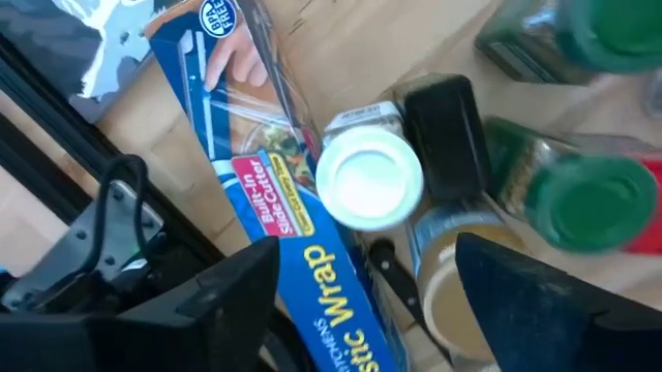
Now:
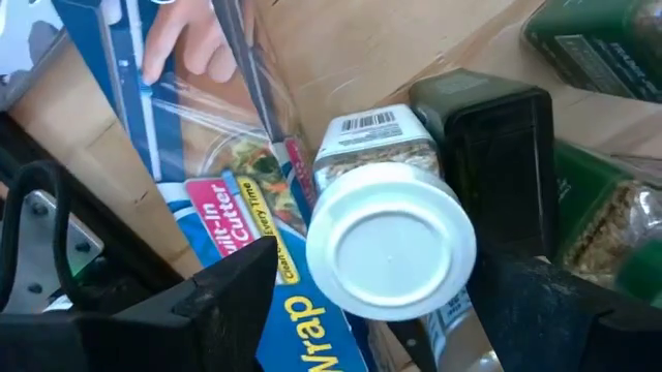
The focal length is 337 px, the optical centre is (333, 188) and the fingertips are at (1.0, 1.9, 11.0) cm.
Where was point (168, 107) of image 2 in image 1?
[220, 106]
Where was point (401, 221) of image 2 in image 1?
[375, 157]
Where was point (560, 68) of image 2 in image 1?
[503, 68]
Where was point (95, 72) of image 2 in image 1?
[173, 85]
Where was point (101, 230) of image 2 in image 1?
[163, 211]
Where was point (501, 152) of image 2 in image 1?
[442, 119]
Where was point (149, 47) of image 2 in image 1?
[210, 66]
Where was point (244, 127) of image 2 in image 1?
[272, 116]
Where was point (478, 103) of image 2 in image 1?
[424, 89]
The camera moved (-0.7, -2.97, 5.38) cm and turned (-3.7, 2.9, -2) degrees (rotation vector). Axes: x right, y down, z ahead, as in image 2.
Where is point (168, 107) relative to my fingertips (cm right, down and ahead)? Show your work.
In image 1: (220, 106)
Lens distortion: small
Corrected for the turn = (220, 106) rotated by (3.7, -2.9, 2) degrees = (202, 76)
Shift in x = 202 - 168 = 34 px
Pixels from centre = 202 - 333 = -131 px
Depth = (focal length · move right - pixels from centre · move ahead) / shift = (337 · (-0.7) - (-131) · 5.38) / 34 = (-235.9 - (-704.78)) / 34 = 468.88 / 34 = 13.8 cm
Right of the camera = (x - centre x) · depth / focal length = (168 - 333) · 13.8 / 337 = -6.8 cm
Down from the camera = (y - centre y) · depth / focal length = (107 - 188) · 13.8 / 337 = -3.3 cm
Offset = (right, down, depth) - fingertips = (-6.8, -3.3, 13.8) - (1.0, 1.9, 11.0) = (-7.8, -5.2, 2.8) cm
Would closing now pinch that exact spot? no
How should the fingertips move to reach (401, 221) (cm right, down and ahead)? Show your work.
In image 1: (375, 157)
Lens distortion: small
Corrected for the turn = (375, 157) rotated by (3.7, -2.9, 2) degrees = (359, 136)
Shift in y = 136 - 221 = -85 px
Pixels from centre = 136 - 188 = -52 px
Depth = (focal length · move down - pixels from centre · move ahead) / shift = (337 · (-2.97) - (-52) · 5.38) / (-85) = (-1000.89 - (-279.76)) / (-85) = -721.13 / (-85) = 8.5 cm
Right of the camera = (x - centre x) · depth / focal length = (401 - 333) · 8.5 / 337 = 1.7 cm
Down from the camera = (y - centre y) · depth / focal length = (221 - 188) · 8.5 / 337 = 0.8 cm
Offset = (right, down, depth) - fingertips = (1.7, 0.8, 8.5) - (1.0, 1.9, 11.0) = (0.7, -1.1, -2.5) cm
Would closing now pinch that exact spot? no
